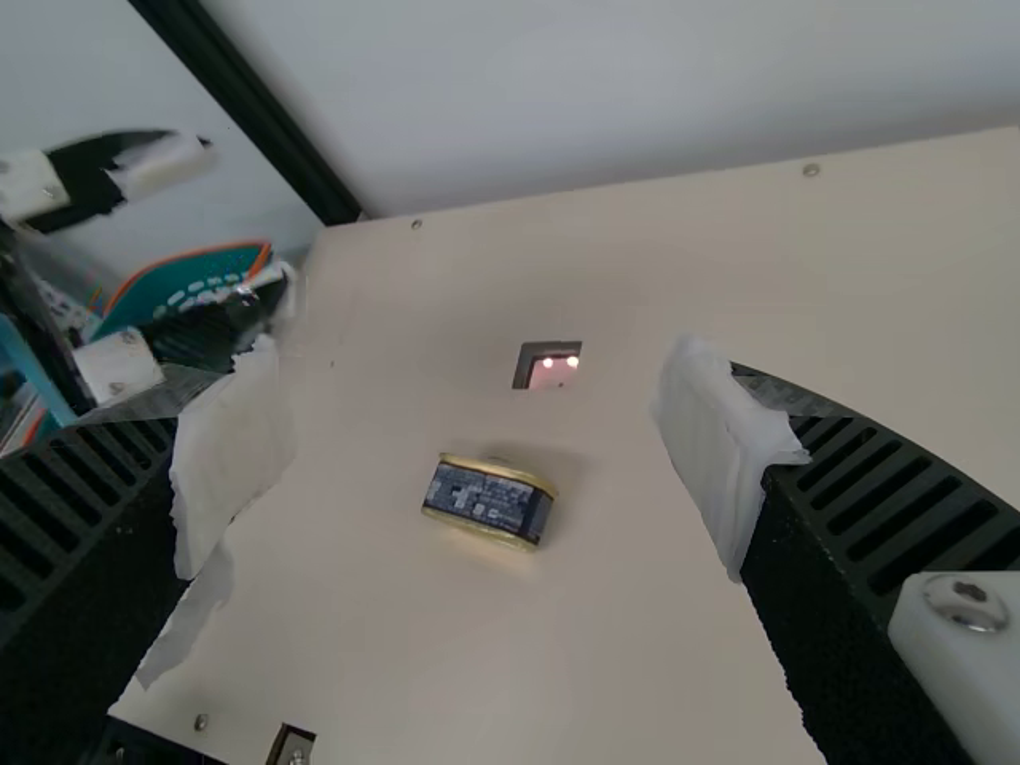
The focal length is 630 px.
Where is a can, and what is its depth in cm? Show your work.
Position in the image: (494, 501)
Endpoints: (432, 478), (546, 519)
Apparent size = sqrt((546 - 432)^2 + (519 - 478)^2) = 121 px
Physical size: about 9.6 cm
Depth = focal length * physical size / apparent size = 630 * 9.6 / 121 = 50.0 cm
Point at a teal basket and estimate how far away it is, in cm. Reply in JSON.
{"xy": [188, 279], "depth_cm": 88.0}
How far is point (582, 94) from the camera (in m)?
0.636
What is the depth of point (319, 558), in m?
0.569
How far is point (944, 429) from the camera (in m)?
0.414
